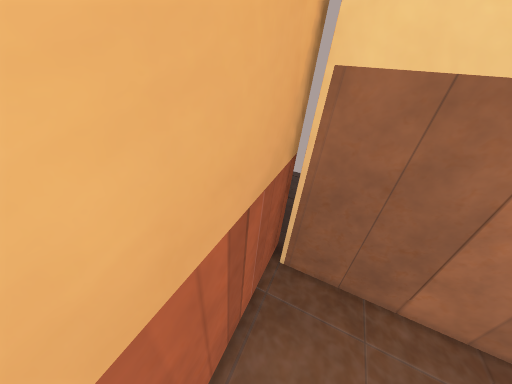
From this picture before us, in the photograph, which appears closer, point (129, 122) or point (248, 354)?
point (129, 122)

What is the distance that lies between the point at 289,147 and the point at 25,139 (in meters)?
0.59

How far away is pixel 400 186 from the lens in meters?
0.57

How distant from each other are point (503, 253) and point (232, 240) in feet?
2.55

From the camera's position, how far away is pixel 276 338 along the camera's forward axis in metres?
0.68

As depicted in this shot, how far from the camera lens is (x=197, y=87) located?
18.5cm

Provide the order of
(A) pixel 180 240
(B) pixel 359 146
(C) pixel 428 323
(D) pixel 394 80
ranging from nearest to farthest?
(A) pixel 180 240, (D) pixel 394 80, (B) pixel 359 146, (C) pixel 428 323

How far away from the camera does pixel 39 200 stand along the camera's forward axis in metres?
0.10

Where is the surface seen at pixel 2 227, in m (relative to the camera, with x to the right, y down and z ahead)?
(-0.129, 0.018, 0.095)

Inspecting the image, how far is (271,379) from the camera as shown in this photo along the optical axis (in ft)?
1.94

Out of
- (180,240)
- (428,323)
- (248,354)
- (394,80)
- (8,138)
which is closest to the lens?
(8,138)

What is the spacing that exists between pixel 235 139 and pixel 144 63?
158 mm

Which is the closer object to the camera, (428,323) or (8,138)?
(8,138)

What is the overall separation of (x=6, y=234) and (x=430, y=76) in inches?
27.72

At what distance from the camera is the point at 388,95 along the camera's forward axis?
1.596 feet

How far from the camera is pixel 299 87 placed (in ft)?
1.70

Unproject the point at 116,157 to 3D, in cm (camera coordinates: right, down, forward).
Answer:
(-10.1, -2.5, 13.5)

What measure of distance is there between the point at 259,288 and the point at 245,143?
733 millimetres

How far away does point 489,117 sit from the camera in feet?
1.41

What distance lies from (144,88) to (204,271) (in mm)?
280

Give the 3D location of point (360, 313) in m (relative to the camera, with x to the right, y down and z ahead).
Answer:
(0.439, 0.510, 0.783)

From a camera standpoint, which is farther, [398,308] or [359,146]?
[398,308]

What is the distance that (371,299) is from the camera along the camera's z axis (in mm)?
817
